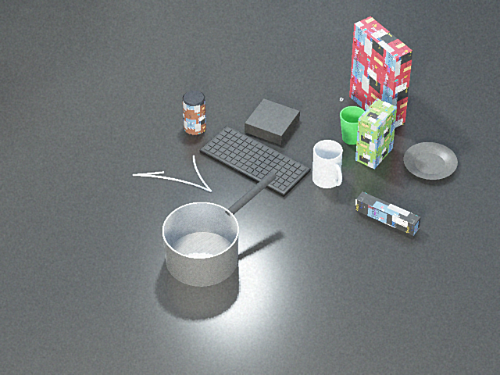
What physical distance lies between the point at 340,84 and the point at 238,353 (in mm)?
1066

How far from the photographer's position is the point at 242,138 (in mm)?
3890

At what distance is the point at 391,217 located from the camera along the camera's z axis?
3646 mm

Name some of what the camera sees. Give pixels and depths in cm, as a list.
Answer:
- mug (327, 164): 370.5 cm

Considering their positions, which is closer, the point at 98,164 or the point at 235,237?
the point at 235,237

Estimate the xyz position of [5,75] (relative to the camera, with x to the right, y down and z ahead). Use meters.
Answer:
(-0.750, -0.344, 4.116)

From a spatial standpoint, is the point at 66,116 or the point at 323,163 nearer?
the point at 323,163

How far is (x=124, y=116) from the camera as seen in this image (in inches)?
156.89

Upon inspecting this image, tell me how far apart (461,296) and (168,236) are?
31.00 inches

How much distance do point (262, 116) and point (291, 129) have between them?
9.5 cm

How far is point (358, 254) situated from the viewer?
3596 mm

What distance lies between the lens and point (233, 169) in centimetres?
381.6

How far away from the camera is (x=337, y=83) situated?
408.3cm

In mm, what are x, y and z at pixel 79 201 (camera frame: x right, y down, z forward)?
(-476, 40, 3737)

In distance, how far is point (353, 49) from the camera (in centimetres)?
390.6

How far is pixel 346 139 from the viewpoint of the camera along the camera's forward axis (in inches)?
152.95

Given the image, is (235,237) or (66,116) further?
(66,116)

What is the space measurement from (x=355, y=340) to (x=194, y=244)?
20.67 inches
